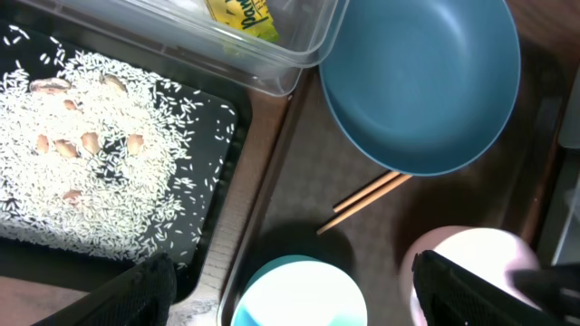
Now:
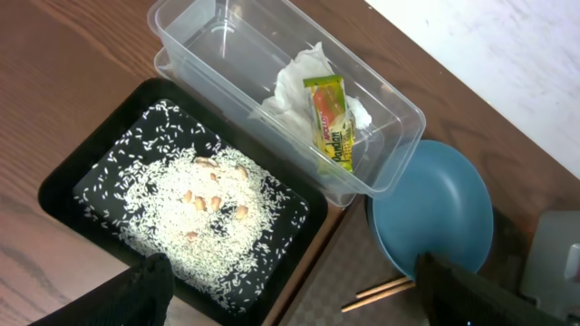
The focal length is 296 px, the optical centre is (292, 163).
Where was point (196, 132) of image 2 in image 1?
[14, 42]
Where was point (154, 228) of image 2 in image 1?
[14, 201]
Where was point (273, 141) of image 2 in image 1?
[130, 20]
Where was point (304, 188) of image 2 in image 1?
[216, 85]
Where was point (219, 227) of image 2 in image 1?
[111, 174]
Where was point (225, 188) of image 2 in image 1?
[96, 117]
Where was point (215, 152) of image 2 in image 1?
[60, 66]
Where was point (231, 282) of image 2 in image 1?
[154, 237]
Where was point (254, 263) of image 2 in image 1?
[178, 207]
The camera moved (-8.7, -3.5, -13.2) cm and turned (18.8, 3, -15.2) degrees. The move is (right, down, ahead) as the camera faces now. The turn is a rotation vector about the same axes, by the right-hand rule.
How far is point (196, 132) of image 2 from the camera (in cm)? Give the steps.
Match in image 1: (14, 42)
Lens distortion: small
With the camera's turn undone = (14, 42) rotated by (-18.8, -3, 15.2) degrees = (44, 77)
Shift in x = 44 - 196 = -152 px
Pixels from centre = 44 - 292 = -248 px
Depth = (focal length * move right - pixels from centre * move ahead) / shift = (296 * (-8.7) - (-248) * (-13.2)) / (-152) = (-2575.2 - 3273.6) / (-152) = -5848.8 / (-152) = 38.5 cm
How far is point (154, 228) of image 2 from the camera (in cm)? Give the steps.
Match in image 1: (14, 201)
Lens distortion: small
With the camera's turn undone = (14, 201) rotated by (-18.8, -3, 15.2) degrees = (-48, 222)
Shift in x = -48 - 154 = -202 px
Pixels from centre = -48 - 292 = -340 px
Depth = (focal length * move right - pixels from centre * move ahead) / shift = (296 * (-8.7) - (-340) * (-13.2)) / (-202) = (-2575.2 - 4488) / (-202) = -7063.2 / (-202) = 35.0 cm
